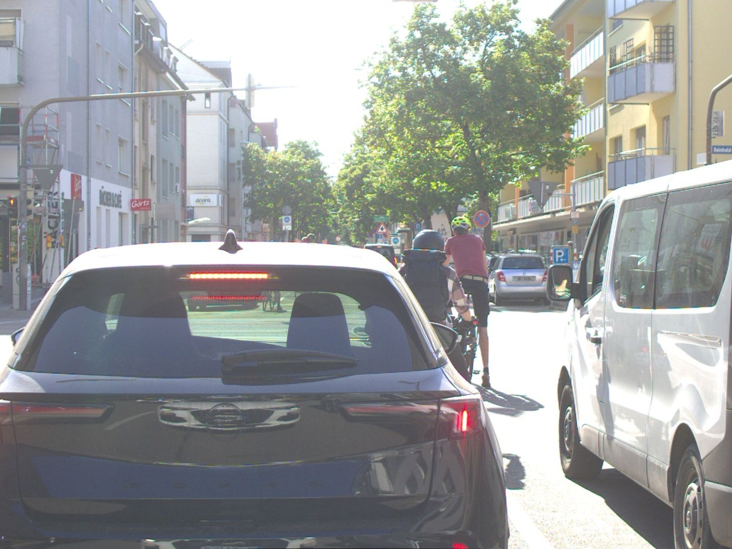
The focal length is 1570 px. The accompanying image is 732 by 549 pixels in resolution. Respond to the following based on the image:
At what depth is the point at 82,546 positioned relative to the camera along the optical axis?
451 cm

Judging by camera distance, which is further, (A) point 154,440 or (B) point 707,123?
(B) point 707,123

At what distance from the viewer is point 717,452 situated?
21.9 ft

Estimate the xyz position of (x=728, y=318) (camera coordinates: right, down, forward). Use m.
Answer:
(1.51, 0.18, 6.55)

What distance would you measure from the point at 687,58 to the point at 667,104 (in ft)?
11.3

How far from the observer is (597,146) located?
58617 mm

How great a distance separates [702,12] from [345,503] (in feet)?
146

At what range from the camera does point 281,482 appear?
4497 millimetres

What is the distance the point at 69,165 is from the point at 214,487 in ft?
142

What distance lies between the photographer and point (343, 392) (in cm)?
470

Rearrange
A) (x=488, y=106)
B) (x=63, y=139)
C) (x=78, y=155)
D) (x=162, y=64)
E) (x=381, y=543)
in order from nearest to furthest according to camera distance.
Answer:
(x=381, y=543)
(x=63, y=139)
(x=78, y=155)
(x=488, y=106)
(x=162, y=64)

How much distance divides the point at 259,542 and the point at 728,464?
272cm

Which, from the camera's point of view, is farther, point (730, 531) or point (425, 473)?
point (730, 531)

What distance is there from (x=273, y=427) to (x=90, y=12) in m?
46.6

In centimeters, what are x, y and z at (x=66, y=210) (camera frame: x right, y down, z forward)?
(-866, -185, 4523)

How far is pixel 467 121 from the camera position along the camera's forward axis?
191ft

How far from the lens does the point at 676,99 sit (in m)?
49.4

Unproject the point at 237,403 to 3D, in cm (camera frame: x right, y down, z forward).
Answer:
(-37, 37, 456)

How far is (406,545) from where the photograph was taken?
181 inches

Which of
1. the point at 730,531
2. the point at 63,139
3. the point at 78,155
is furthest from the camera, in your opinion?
the point at 78,155

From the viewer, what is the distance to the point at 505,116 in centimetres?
5228

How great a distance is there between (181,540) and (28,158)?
4207 cm

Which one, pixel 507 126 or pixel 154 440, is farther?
pixel 507 126
